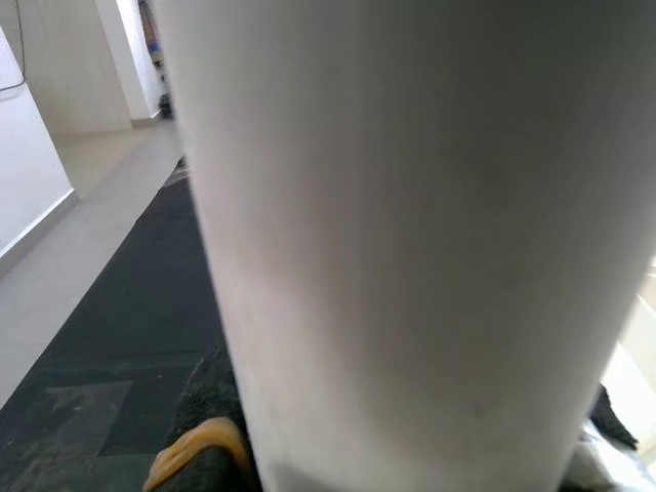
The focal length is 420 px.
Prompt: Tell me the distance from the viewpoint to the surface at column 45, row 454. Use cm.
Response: Close to 22.0 cm.

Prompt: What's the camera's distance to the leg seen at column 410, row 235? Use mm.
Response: Close to 46 mm.

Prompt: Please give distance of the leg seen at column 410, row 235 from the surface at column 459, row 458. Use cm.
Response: ~3.9 cm

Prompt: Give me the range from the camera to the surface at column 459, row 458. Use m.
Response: Looks like 0.062 m.

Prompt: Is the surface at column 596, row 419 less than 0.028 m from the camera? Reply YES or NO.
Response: NO

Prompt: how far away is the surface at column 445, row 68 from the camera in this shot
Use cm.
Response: Roughly 3.8 cm from the viewpoint.

